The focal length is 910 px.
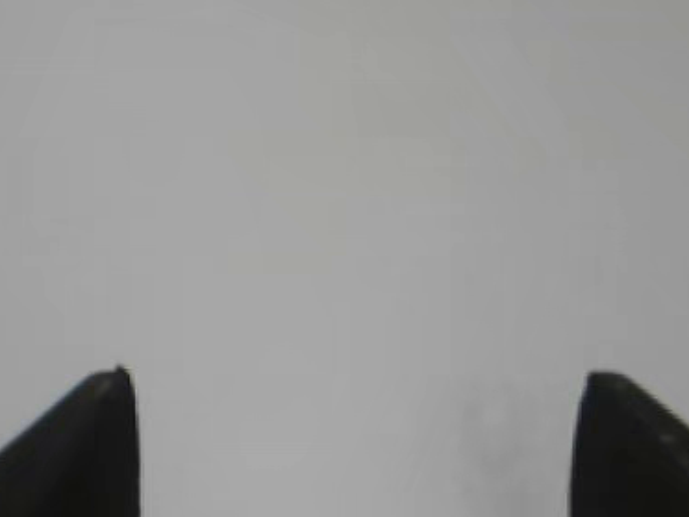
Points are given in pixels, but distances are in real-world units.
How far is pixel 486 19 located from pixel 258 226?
0.168 meters

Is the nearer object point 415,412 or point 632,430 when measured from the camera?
point 632,430

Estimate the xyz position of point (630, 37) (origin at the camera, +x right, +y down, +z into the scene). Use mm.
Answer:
(142, -110, 449)

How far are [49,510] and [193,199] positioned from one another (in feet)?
1.048

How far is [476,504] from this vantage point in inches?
13.25

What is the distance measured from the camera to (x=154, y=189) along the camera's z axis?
0.407 m

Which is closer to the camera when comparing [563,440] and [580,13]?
[563,440]

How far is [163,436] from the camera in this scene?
1.139 ft

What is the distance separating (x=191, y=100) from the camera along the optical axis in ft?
1.426

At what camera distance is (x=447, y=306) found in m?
0.375

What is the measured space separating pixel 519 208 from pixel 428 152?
0.162 feet

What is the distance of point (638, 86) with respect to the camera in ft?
1.419

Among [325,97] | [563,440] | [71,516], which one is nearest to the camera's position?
[71,516]

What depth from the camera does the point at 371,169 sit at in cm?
41.1

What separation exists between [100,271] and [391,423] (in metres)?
0.138

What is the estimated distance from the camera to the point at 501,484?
1.118 ft

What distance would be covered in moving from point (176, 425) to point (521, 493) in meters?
0.130

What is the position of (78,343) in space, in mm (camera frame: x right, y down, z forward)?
(-107, 34, 368)

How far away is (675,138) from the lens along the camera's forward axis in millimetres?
416

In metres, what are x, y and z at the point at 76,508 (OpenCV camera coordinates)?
(-0.028, 0.026, 0.098)

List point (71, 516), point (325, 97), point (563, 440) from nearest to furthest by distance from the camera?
point (71, 516) < point (563, 440) < point (325, 97)

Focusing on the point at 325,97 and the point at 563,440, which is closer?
the point at 563,440
